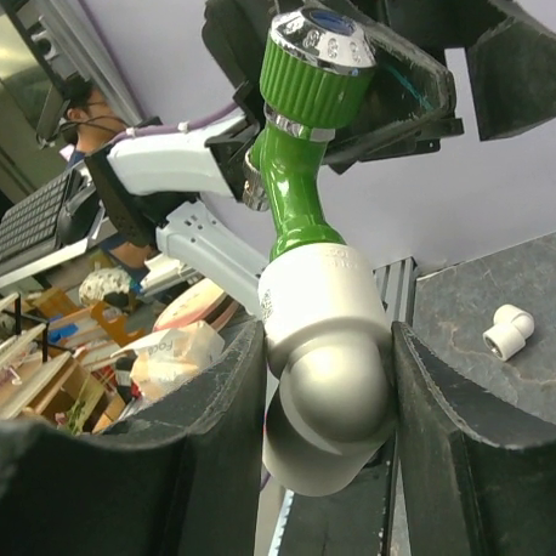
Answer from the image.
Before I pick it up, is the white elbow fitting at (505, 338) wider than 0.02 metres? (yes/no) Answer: yes
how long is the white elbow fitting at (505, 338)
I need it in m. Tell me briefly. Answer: Maybe 0.059 metres.
